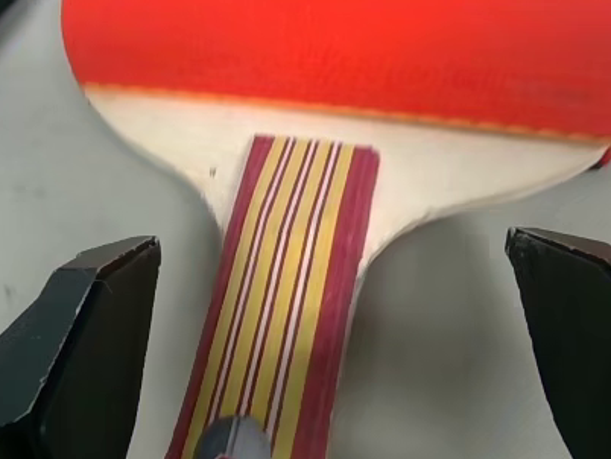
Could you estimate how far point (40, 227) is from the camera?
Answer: 13.4 centimetres
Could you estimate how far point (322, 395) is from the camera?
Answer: 9.9 centimetres
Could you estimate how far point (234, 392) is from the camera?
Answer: 9.9 centimetres
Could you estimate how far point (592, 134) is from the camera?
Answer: 11.3 centimetres
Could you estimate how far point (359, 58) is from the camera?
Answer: 12.5 centimetres
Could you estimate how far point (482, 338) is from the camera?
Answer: 11.6 centimetres
